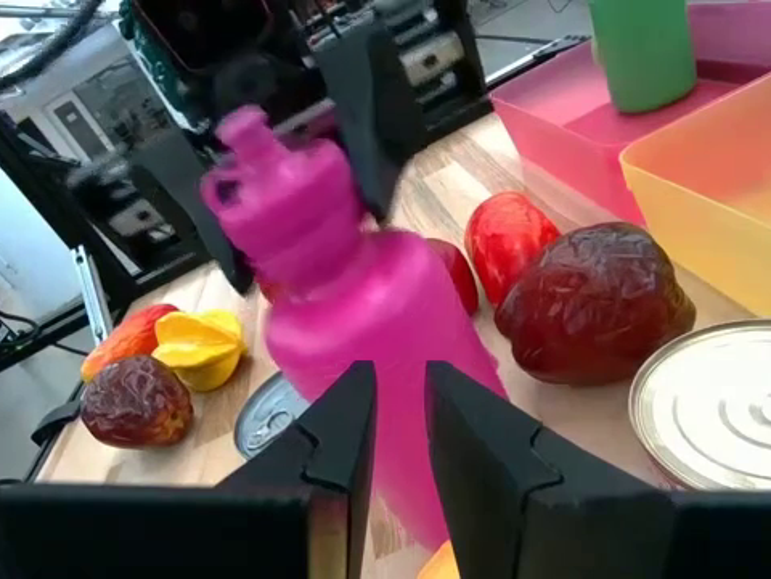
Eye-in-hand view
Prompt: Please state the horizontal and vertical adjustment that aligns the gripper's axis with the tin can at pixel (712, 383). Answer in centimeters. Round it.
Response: 13 to the right, 5 down

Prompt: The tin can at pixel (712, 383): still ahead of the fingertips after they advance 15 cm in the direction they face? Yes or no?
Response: No.

